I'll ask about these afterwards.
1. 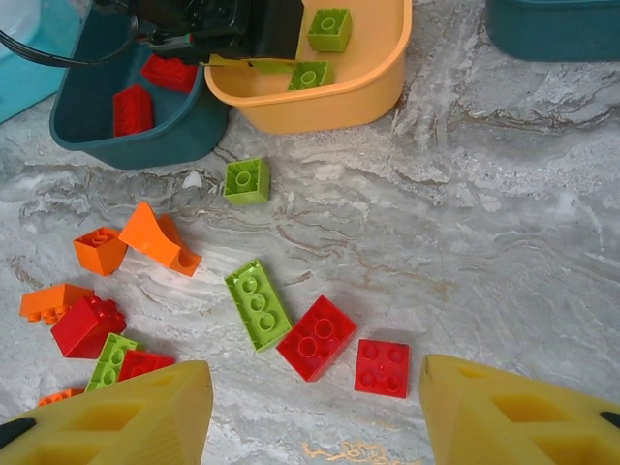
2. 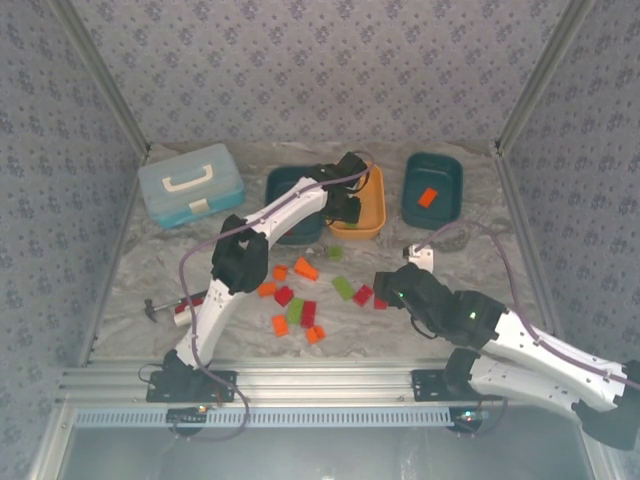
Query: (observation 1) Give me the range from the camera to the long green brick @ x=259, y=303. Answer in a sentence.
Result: It's roughly 0.283 metres from the lens.
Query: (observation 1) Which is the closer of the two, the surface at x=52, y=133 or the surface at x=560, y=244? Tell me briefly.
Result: The surface at x=560, y=244.
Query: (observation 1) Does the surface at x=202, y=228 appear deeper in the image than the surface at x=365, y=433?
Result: yes
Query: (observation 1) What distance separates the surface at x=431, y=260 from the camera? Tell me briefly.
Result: 0.263 metres.
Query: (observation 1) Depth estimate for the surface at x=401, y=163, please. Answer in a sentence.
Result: It's about 0.296 metres away.
